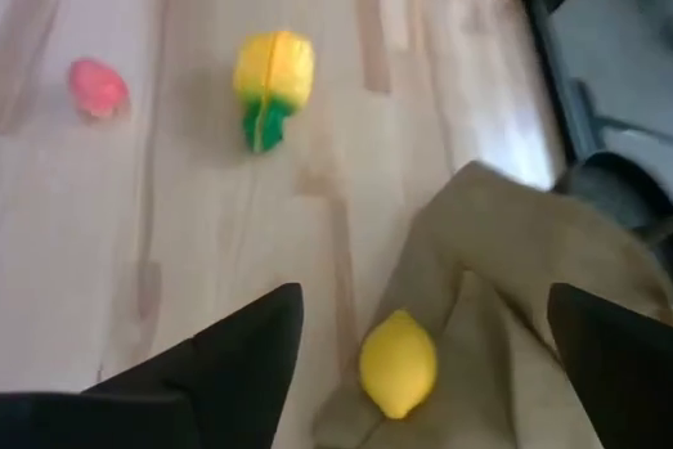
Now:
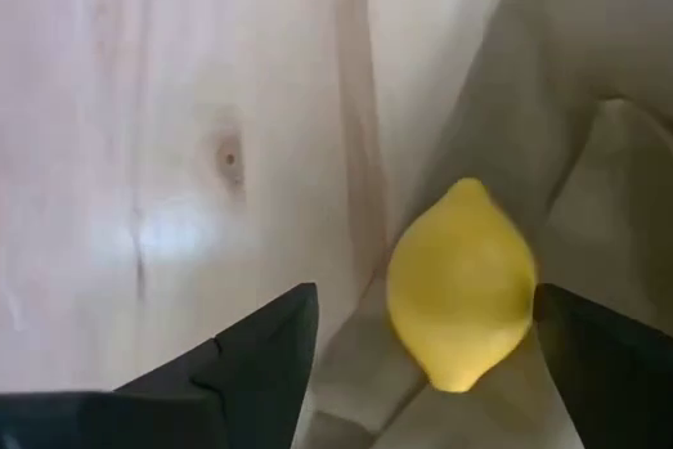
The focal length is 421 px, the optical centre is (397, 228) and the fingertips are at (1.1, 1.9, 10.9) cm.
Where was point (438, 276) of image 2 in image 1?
[389, 354]
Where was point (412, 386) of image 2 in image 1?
[375, 423]
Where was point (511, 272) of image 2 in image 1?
[424, 351]
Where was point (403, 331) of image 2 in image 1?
[368, 387]
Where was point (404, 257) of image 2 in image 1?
[370, 347]
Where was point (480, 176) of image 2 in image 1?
[407, 309]
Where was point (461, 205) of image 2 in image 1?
[399, 320]
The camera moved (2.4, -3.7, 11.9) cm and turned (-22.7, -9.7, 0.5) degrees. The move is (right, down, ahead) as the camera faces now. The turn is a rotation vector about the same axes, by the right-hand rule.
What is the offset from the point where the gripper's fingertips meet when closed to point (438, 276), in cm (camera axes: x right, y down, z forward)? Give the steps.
Same point in image 1: (389, 354)
Lens distortion: small
With the camera's turn undone = (389, 354) rotated by (22.7, 9.7, -0.5) degrees = (461, 183)
Shift in y = 183 − 276 = -93 px
Pixels from centre = 183 − 228 = -45 px
Depth = (focal length × move down − pixels from centre × move ahead) ÷ shift = (421 × (-3.7) − (-45) × 11.9) ÷ (-93) = (-1557.7 − (-535.5)) ÷ (-93) = -1022.2 ÷ (-93) = 11.0 cm
Right of the camera = (x − centre x) × depth ÷ focal length = (438 − 397) × 11.0 ÷ 421 = 1.1 cm
Down from the camera = (y − centre y) × depth ÷ focal length = (276 − 228) × 11.0 ÷ 421 = 1.3 cm
From the fingertips = (right, down, depth) − fingertips = (1.1, 1.3, 11.0) − (1.1, 1.9, 10.9) = (0.0, -0.6, 0.1) cm
Would closing now pinch that exact spot? yes
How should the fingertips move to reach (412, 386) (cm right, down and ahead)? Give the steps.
Same point in image 1: (375, 423)
Lens distortion: small
With the camera's turn undone = (375, 423) rotated by (22.7, 9.7, -0.5) degrees = (447, 244)
Shift in y = 244 − 386 = -142 px
Pixels from centre = 244 − 228 = 16 px
Depth = (focal length × move down − pixels from centre × move ahead) ÷ shift = (421 × (-3.7) − 16 × 11.9) ÷ (-142) = (-1557.7 − 190.4) ÷ (-142) = -1748.1 ÷ (-142) = 12.3 cm
Right of the camera = (x − centre x) × depth ÷ focal length = (412 − 397) × 12.3 ÷ 421 = 0.4 cm
Down from the camera = (y − centre y) × depth ÷ focal length = (386 − 228) × 12.3 ÷ 421 = 4.6 cm
From the fingertips = (right, down, depth) − fingertips = (0.4, 4.6, 12.3) − (1.1, 1.9, 10.9) = (-0.7, 2.7, 1.4) cm
Would closing now pinch that exact spot? no
